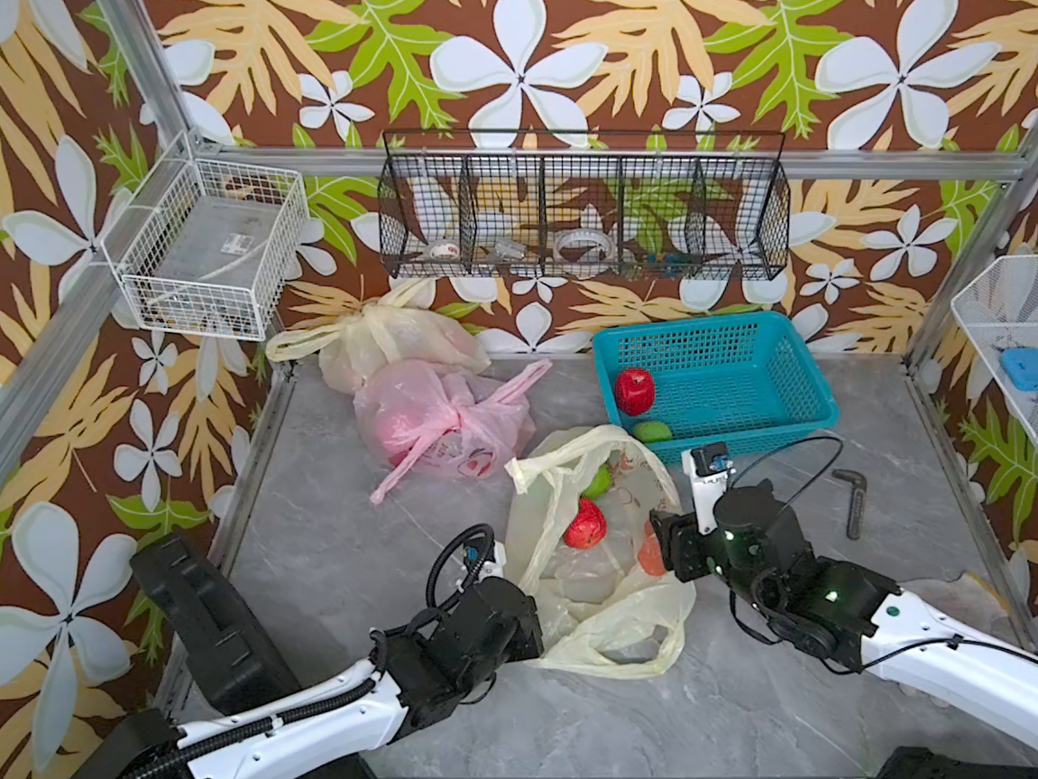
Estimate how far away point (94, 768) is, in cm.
44.2
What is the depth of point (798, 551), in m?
0.594
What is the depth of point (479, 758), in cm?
80.6
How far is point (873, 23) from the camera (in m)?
0.820
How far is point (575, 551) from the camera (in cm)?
97.6
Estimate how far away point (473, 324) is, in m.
1.208
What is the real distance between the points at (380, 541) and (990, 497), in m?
0.970
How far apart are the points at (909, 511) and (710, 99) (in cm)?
68.9
